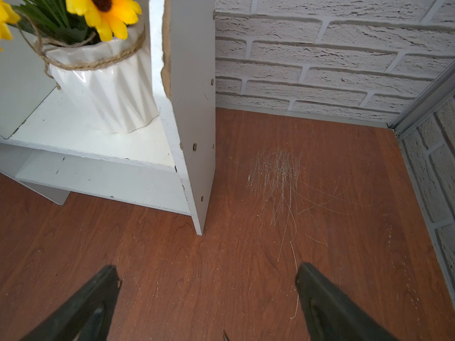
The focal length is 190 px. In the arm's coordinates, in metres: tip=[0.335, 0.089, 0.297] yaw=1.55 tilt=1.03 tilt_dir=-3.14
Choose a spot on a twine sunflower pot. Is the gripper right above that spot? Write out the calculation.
Twine sunflower pot: pixel (110, 93)
Where the gripper would land: (217, 292)
Error right in the image ≈ -0.087 m
Error up in the image ≈ 0.126 m
Image right, in the arm's axes = (cos(yaw), sin(yaw)) = (cos(1.55), sin(1.55)) = (0.021, 1.000)
Image up, in the arm's axes = (-sin(yaw), cos(yaw)) = (-1.000, 0.021)
Move = error right * image right + error up * image up = -0.087 * (0.021, 1.000) + 0.126 * (-1.000, 0.021) = (-0.128, -0.084) m
Goal = tip + move = (0.335, 0.089) + (-0.128, -0.084) = (0.207, 0.005) m
Length of the move = sqrt((-0.128)^2 + (-0.084)^2) = 0.153 m
Lined up (within 0.02 m)? 0.153 >= 0.02, so no
